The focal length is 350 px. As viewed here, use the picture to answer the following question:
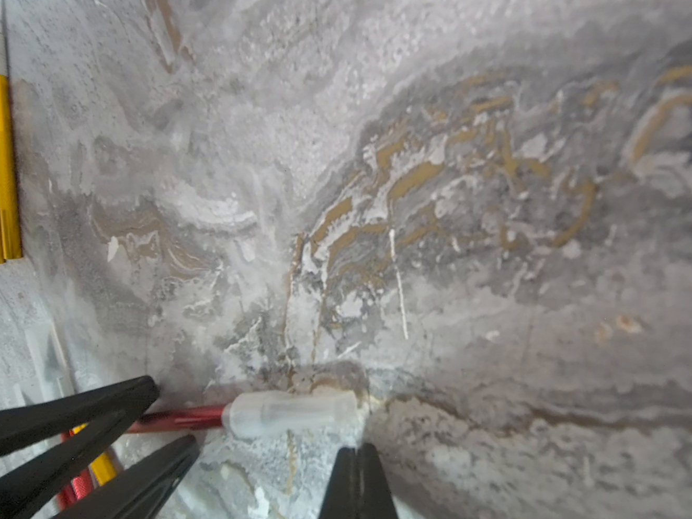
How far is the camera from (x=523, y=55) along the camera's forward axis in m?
0.072

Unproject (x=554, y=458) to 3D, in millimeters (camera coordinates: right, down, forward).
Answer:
(46, 41, 75)

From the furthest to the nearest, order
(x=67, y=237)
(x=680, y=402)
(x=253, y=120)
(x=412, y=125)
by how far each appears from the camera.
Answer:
(x=67, y=237) → (x=253, y=120) → (x=412, y=125) → (x=680, y=402)

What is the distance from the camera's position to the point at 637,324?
0.066 metres

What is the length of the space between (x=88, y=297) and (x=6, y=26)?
0.150 m

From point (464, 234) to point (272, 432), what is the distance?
89 millimetres

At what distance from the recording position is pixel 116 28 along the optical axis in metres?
0.147

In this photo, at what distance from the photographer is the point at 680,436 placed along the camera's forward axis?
6.4cm

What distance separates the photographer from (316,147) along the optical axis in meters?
0.102

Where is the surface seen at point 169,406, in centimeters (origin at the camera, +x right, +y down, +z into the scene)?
(-7.5, 5.9, 15.2)

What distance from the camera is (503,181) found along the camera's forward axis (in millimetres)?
76

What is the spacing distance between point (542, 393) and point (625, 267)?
3.0 centimetres

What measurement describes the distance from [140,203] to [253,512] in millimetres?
122

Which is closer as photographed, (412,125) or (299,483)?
(412,125)

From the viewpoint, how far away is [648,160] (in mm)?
63

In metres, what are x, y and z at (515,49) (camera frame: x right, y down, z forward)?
(0.036, -0.041, 0.073)

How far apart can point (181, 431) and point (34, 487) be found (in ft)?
0.150

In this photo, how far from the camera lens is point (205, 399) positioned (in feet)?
0.454

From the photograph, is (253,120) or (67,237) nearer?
(253,120)

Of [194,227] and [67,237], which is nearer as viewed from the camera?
[194,227]

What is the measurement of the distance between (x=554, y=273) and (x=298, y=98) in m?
0.080

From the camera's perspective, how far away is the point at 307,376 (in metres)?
0.111

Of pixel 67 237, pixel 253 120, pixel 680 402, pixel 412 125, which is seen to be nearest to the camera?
pixel 680 402
